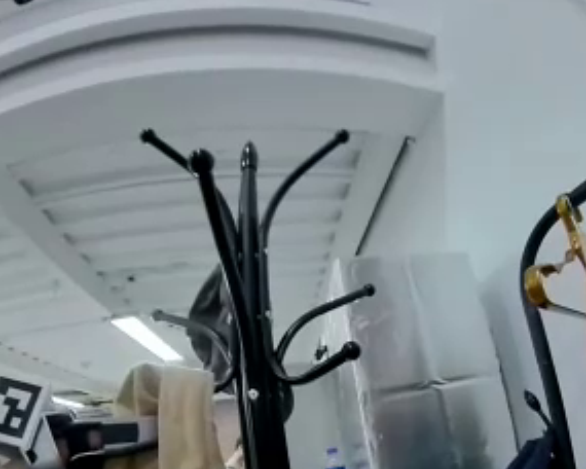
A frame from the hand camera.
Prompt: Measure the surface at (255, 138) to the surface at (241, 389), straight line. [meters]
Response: It's about 1.431 m.

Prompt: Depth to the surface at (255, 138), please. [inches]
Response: 63.5 in, roughly.

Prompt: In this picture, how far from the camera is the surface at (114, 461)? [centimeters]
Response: Approximately 23.0 cm.

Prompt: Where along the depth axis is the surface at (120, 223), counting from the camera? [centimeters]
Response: The camera is 195.0 cm from the surface at (120, 223).

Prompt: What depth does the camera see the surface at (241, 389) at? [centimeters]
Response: Looks like 33.8 cm.

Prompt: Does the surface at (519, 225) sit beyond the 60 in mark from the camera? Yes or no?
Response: No.

